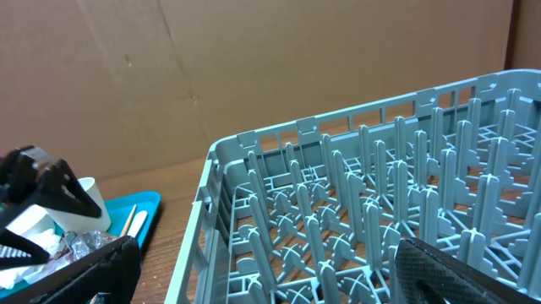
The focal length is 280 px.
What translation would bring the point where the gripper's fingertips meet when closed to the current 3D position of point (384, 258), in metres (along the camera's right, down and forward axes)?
(0.113, 0.070, 0.171)

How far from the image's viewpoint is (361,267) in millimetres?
263

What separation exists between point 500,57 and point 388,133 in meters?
0.382

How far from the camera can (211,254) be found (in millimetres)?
270

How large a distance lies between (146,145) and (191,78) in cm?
19.4

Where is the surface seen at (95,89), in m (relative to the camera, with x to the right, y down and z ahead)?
(-0.362, -0.130, 0.572)

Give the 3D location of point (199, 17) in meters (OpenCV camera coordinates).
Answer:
(-0.129, -0.254, 0.518)

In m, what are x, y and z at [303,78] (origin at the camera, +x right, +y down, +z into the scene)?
(0.073, -0.153, 0.575)

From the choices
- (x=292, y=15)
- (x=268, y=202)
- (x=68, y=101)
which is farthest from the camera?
(x=68, y=101)

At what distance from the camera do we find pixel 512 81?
39.3cm

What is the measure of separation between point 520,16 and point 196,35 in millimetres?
638

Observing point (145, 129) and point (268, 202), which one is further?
point (145, 129)

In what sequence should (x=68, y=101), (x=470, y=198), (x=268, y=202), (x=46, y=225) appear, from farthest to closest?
(x=68, y=101), (x=46, y=225), (x=268, y=202), (x=470, y=198)

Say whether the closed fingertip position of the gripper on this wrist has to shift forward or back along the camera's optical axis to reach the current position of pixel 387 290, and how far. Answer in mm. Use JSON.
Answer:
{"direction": "forward", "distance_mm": 145}

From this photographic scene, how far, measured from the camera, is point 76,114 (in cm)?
59.6

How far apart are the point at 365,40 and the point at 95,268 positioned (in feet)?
1.933

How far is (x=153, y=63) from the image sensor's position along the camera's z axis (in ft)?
1.814

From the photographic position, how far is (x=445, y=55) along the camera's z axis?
563mm

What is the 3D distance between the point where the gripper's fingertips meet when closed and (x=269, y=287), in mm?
193

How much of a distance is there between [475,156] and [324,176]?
208 millimetres

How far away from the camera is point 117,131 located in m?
0.615

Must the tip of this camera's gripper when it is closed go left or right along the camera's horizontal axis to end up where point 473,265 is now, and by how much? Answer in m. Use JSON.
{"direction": "right", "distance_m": 0.163}

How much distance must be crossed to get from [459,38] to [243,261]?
0.599m

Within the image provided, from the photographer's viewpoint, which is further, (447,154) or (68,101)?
(68,101)

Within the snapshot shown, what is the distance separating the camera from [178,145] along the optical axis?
635 millimetres

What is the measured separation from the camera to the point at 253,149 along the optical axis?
0.435 metres

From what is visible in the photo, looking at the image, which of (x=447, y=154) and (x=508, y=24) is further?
(x=508, y=24)
